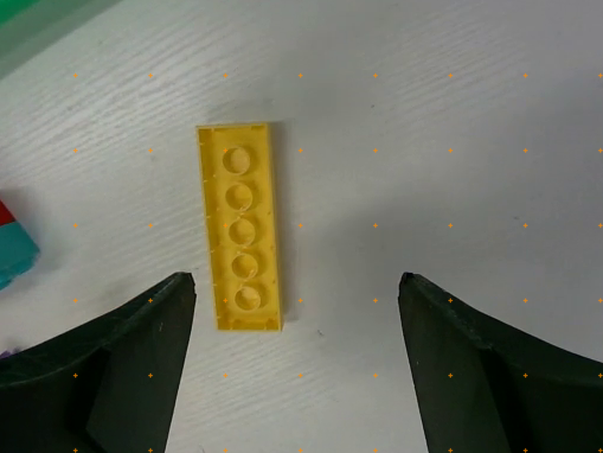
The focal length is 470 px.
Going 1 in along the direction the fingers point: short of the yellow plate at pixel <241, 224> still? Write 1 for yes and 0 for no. 1
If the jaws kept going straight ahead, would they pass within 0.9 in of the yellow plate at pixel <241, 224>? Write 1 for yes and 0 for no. 0
